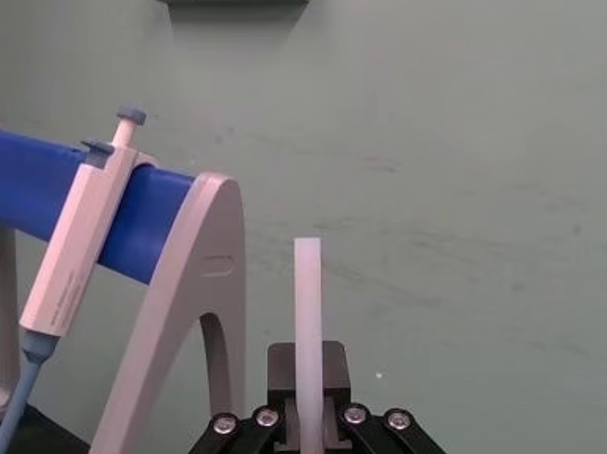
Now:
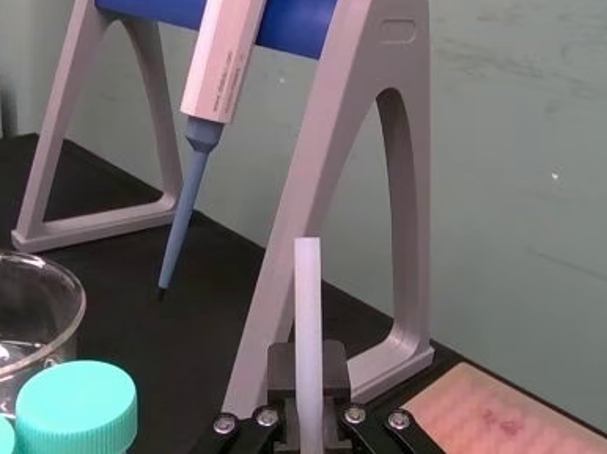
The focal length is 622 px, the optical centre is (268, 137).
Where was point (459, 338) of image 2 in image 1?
out of view
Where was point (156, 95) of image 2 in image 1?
[4, 286]
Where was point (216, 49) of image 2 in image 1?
[59, 270]
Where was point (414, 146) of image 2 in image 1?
[230, 363]
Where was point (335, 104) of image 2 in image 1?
[158, 329]
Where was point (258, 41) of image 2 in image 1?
[100, 261]
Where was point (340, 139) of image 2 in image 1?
[160, 360]
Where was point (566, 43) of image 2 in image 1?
[386, 254]
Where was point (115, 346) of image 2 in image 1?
out of view
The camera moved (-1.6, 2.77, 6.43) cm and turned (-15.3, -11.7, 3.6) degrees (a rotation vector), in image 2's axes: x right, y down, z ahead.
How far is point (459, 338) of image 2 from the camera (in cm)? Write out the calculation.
Same point in image 1: out of view, so can't triangulate
Estimated depth ≈ 75.0 cm
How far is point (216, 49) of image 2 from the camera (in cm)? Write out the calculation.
Same point in image 1: (59, 270)
Lens distortion: small
Corrected for the turn = (59, 270) rotated by (15.3, 11.7, -3.6) degrees = (200, 107)
Shift in y = 107 - 49 = 58 px
Pixels from centre = 107 - 137 = -30 px
Depth = (focal length × move down - pixels from centre × move ahead) / shift = (622 × 2.77 - (-30) × 6.43) / 58 = (1722.94 - (-192.9)) / 58 = 1915.84 / 58 = 33.0 cm
